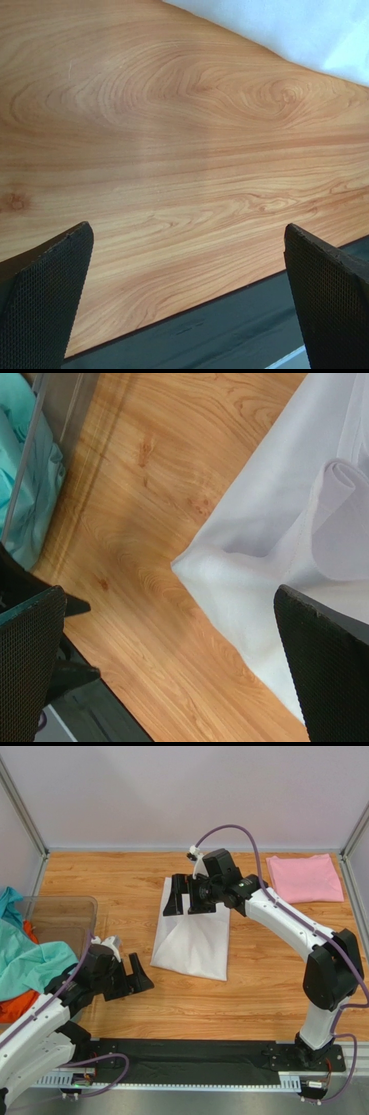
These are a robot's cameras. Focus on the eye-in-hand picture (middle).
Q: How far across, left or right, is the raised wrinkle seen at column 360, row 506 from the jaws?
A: Right by 12.1cm
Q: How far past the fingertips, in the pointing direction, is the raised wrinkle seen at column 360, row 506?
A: 8.1cm
